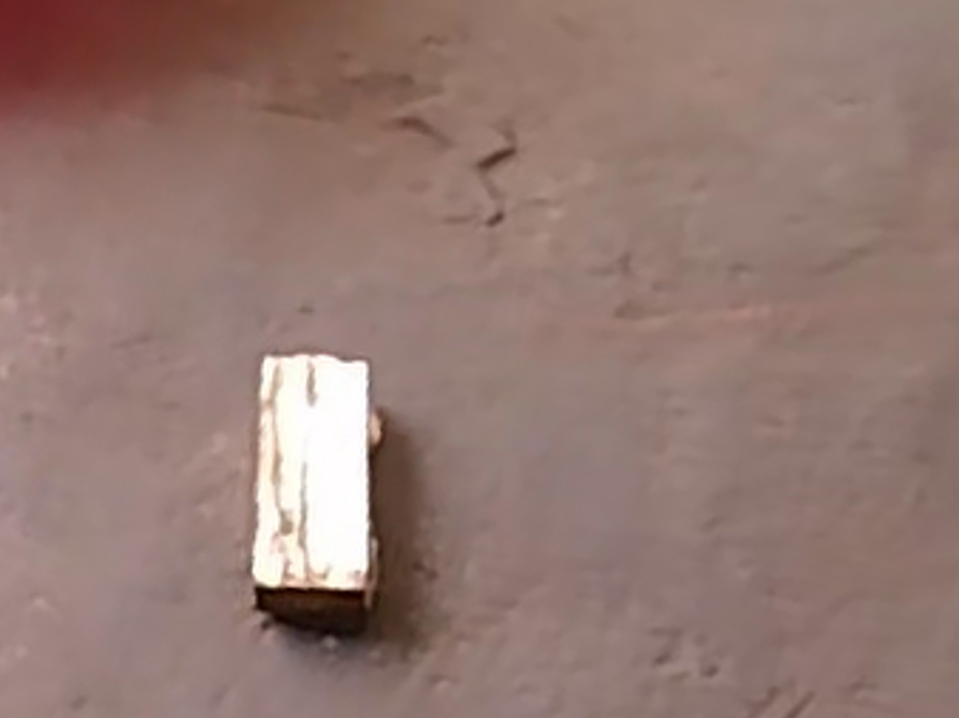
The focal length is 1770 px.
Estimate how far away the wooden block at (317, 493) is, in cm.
95.0
